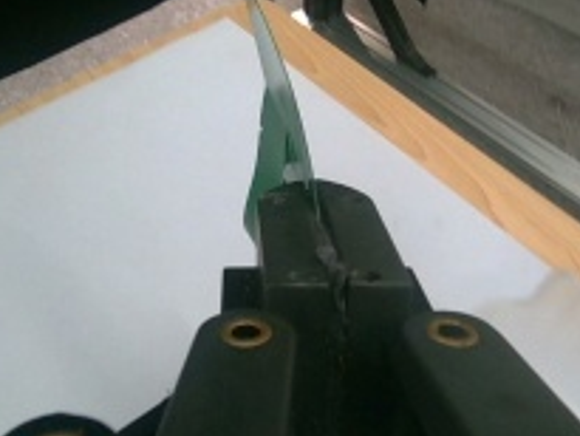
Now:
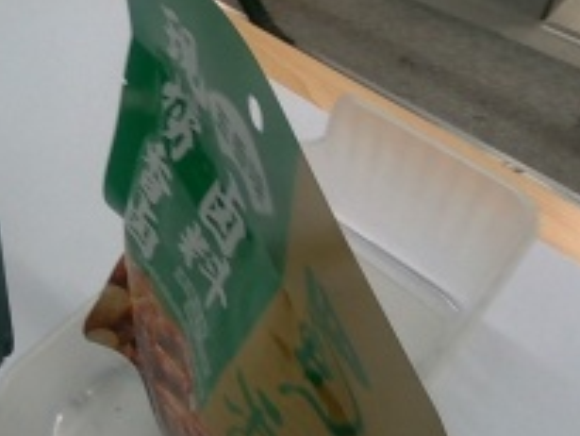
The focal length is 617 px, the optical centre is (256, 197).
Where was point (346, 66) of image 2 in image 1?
[490, 102]
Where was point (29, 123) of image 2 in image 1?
[205, 217]
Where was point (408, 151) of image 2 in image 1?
out of view
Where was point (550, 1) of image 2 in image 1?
out of view
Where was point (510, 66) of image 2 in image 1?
out of view
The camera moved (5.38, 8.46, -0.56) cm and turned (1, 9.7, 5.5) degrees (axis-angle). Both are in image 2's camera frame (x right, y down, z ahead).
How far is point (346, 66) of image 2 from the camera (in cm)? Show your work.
Same point in image 1: (490, 102)
Lens distortion: small
Without the rotation = (490, 102) rotated by (-1, -9.7, -5.5) degrees = (367, 101)
Parallax in y = 101 - 66 = 35 px
Pixels from centre = 101 - 197 = -96 px
Depth = (focal length * move down - pixels from centre * move ahead) / parallax = (617 * 8.46 - (-96) * (-0.56)) / 35 = (5219.82 - 53.76) / 35 = 5166.06 / 35 = 147.6 cm
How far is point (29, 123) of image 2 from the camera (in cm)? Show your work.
Same point in image 1: (205, 217)
Lens distortion: small
Without the rotation = (205, 217) rotated by (-1, -9.7, -5.5) degrees = (100, 239)
Parallax in y = 239 - 123 = 116 px
Pixels from centre = 239 - 197 = 42 px
Depth = (focal length * move down - pixels from centre * move ahead) / parallax = (617 * 8.46 - 42 * (-0.56)) / 116 = (5219.82 - (-23.52)) / 116 = 5243.34 / 116 = 45.2 cm
